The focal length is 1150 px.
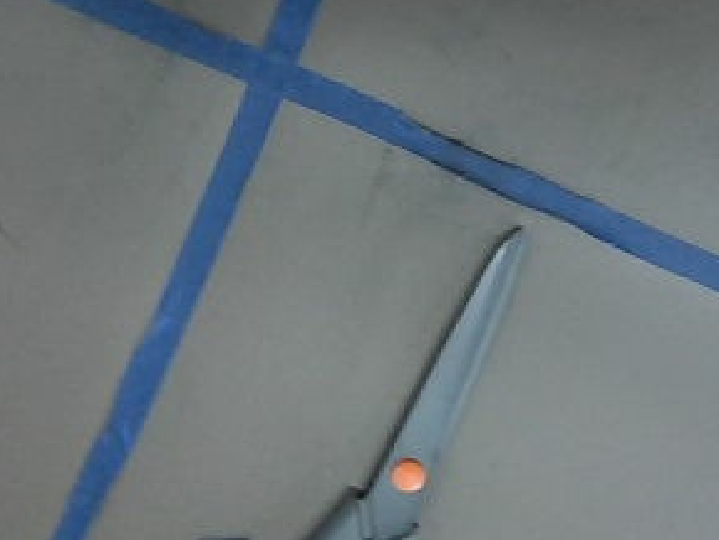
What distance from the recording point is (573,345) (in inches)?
13.54

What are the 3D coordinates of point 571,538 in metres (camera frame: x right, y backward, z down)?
(0.067, -0.366, 0.084)

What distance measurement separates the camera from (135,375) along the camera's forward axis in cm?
35.0

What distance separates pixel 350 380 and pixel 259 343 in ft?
0.096

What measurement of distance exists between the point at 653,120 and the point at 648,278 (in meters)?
0.048

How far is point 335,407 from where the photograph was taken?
352mm

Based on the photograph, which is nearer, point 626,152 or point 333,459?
point 626,152

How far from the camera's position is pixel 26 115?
0.324 m

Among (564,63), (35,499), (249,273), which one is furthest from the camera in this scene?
(35,499)

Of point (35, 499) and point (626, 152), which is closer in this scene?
point (626, 152)

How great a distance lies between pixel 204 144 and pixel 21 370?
0.281 feet

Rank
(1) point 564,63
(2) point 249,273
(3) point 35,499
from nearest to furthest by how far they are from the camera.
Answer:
(1) point 564,63 → (2) point 249,273 → (3) point 35,499

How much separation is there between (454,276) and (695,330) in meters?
0.075

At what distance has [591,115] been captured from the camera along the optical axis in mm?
320

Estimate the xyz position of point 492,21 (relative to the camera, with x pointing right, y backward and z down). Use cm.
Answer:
(3.6, -31.2, -6.9)

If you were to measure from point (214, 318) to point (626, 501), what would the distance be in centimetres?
13.9

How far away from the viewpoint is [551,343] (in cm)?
34.4

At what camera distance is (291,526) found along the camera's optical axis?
365 mm

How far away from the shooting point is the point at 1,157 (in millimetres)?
328

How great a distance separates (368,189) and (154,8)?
7.6cm

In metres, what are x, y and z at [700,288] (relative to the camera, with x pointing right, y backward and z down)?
(0.102, -0.337, 0.006)

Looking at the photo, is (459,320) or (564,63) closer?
(564,63)

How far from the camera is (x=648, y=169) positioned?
325 millimetres
